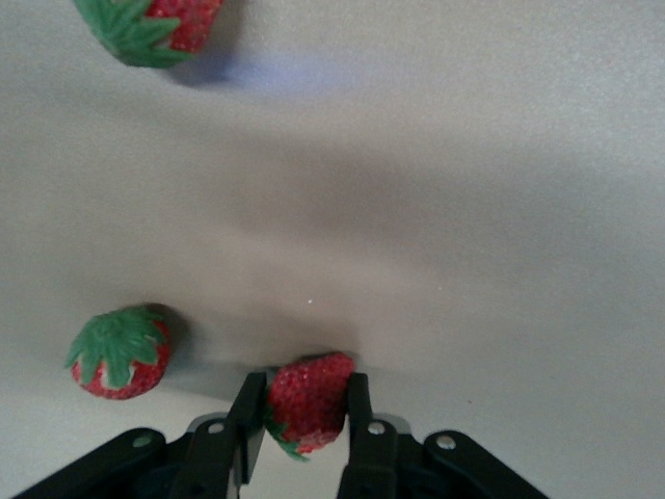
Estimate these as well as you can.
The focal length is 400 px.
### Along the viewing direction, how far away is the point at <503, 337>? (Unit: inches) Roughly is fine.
approximately 6 inches

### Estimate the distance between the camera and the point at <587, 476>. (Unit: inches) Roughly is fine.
approximately 7 inches

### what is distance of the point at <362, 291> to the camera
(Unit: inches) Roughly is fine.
approximately 6 inches

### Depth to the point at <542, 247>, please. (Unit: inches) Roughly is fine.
approximately 5 inches

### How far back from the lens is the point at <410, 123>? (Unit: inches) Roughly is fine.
approximately 5 inches

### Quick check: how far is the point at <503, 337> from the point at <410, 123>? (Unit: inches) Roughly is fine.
approximately 3 inches

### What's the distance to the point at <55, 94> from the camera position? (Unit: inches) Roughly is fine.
approximately 5 inches

